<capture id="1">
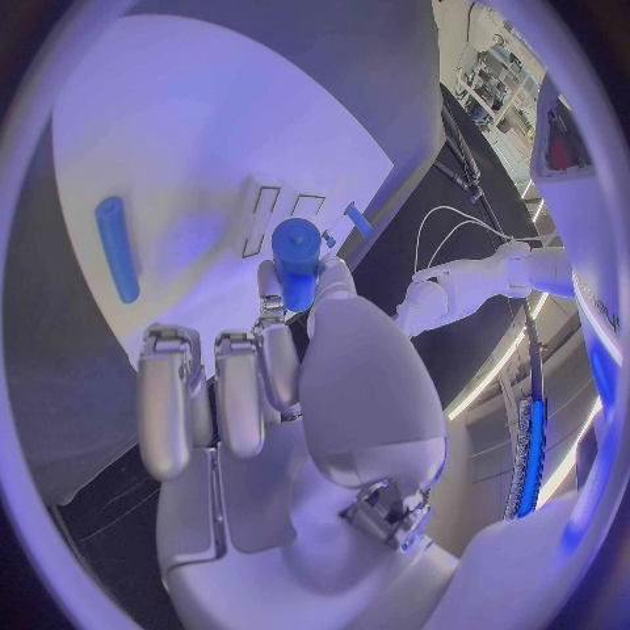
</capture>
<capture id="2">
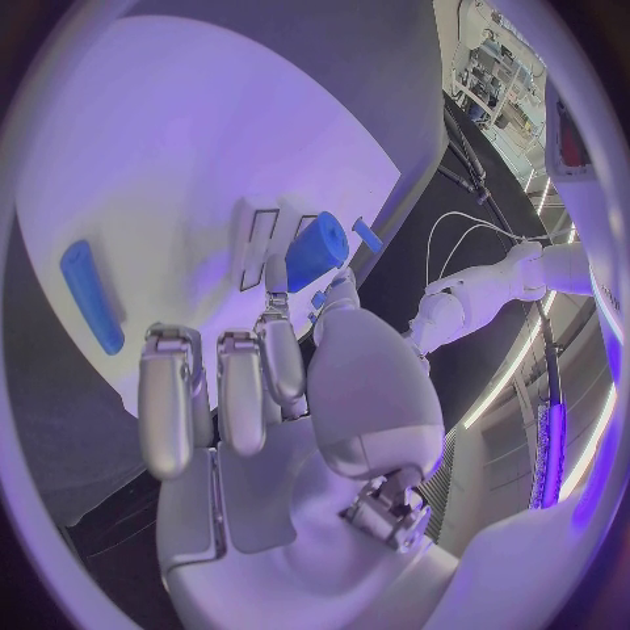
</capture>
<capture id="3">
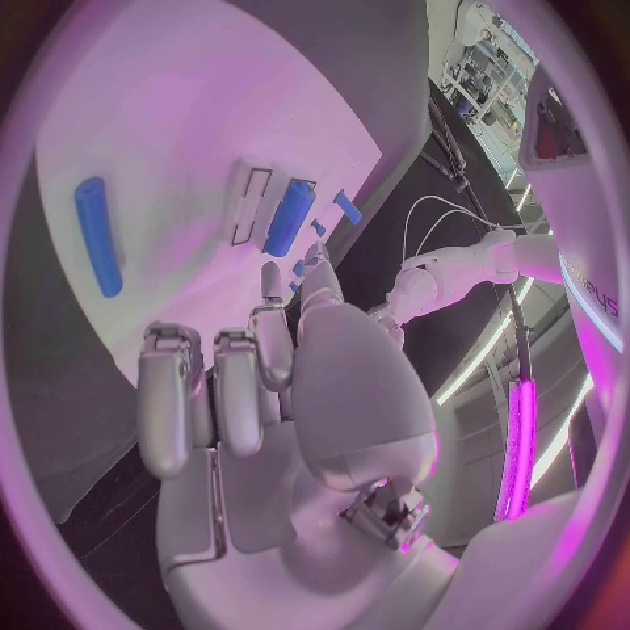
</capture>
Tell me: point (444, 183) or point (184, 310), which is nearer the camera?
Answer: point (184, 310)
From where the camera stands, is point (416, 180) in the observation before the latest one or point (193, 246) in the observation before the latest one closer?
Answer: point (193, 246) in the observation before the latest one
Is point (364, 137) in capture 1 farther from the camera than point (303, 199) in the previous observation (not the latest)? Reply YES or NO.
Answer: YES
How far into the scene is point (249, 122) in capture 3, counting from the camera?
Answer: approximately 7.7 cm
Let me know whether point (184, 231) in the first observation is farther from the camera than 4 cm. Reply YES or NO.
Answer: YES
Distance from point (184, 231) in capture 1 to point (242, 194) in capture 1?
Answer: approximately 4.4 cm
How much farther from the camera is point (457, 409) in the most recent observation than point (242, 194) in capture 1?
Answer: 180.9 cm
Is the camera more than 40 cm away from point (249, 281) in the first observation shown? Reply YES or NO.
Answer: NO
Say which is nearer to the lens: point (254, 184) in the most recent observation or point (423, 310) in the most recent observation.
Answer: point (254, 184) in the most recent observation
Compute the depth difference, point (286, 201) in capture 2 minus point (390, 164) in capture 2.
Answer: approximately -8.3 cm
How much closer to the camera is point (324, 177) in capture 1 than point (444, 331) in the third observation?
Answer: 74.6 cm
